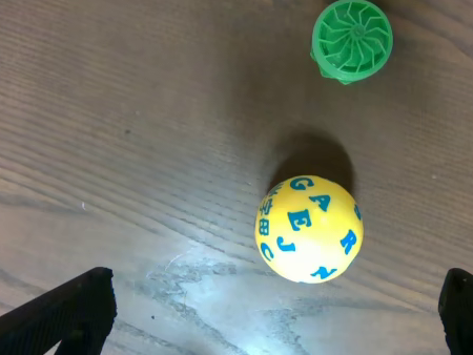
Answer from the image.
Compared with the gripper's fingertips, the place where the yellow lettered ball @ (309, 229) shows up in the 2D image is higher.
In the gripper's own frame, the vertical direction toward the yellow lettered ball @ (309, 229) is down.
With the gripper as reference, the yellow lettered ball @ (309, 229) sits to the right.
